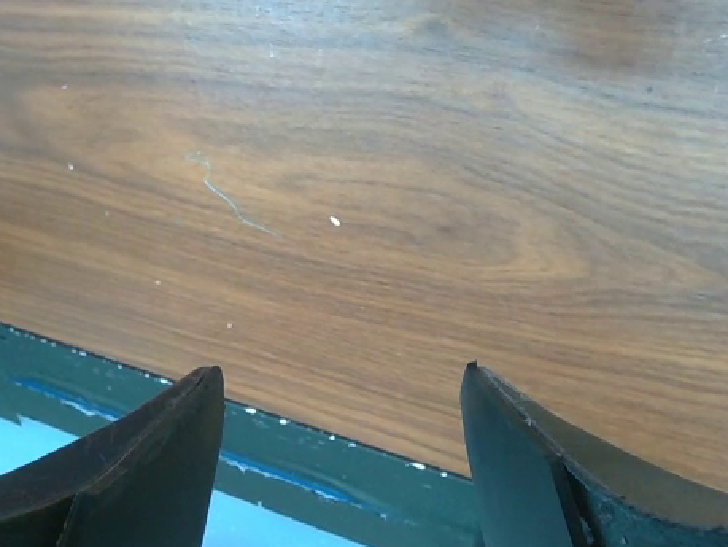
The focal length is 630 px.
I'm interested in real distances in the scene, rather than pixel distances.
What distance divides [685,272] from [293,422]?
250 millimetres

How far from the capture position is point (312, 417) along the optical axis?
392 mm

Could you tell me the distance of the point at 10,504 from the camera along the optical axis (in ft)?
0.209

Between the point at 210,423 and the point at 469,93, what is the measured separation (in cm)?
16.1

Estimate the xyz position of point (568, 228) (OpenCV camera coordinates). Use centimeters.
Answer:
(8.2, -1.8, 25.4)

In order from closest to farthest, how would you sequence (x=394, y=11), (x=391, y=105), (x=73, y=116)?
(x=394, y=11) < (x=391, y=105) < (x=73, y=116)

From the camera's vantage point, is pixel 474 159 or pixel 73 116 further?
pixel 73 116

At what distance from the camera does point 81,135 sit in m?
0.314

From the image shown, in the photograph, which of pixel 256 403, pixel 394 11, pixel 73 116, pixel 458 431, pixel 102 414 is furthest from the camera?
pixel 102 414

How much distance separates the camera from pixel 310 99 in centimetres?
25.9

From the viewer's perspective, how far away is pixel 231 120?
278mm

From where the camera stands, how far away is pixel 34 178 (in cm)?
34.7

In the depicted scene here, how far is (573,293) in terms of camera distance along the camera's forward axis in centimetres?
27.2

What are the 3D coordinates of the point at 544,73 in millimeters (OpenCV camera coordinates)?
(63, -70, 222)

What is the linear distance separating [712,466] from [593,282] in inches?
4.84

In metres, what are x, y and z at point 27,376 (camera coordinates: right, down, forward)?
(-0.268, 0.082, 0.485)

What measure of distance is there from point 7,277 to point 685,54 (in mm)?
413

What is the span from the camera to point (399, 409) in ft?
1.173

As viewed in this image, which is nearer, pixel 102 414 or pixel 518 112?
pixel 518 112

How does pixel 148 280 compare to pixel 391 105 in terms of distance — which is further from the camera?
pixel 148 280

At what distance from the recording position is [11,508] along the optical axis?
0.061m

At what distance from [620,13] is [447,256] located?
0.388ft

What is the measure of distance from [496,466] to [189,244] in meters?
0.257
